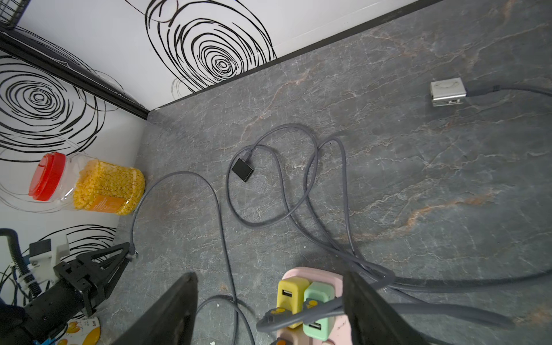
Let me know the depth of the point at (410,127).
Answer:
26.0 centimetres
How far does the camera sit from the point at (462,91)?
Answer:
21.7 centimetres
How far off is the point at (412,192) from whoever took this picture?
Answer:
24.0 centimetres
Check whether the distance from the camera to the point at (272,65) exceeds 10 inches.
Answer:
yes
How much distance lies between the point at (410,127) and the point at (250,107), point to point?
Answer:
30.0 centimetres
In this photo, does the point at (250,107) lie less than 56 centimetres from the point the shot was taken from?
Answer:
yes
